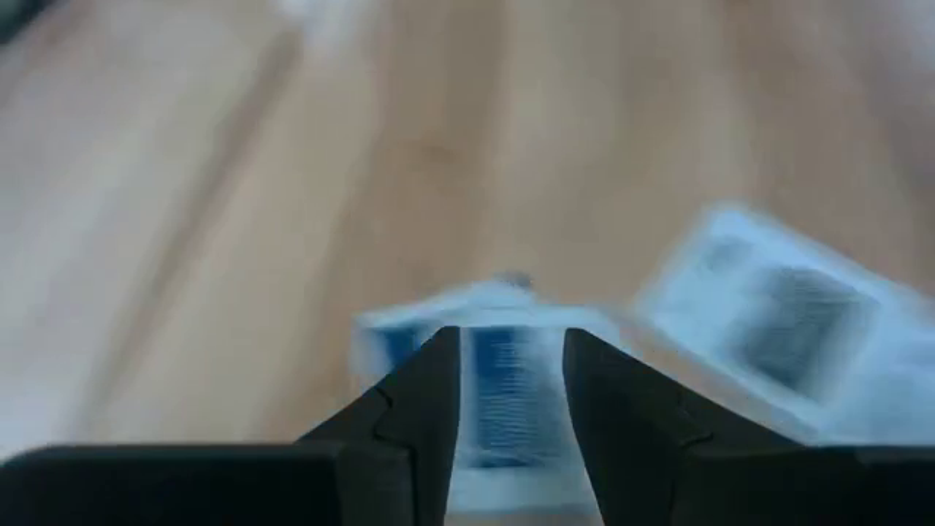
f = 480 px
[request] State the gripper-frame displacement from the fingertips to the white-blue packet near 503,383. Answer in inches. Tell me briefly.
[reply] Roughly 0.0 inches left, 0.8 inches down and 0.5 inches forward.
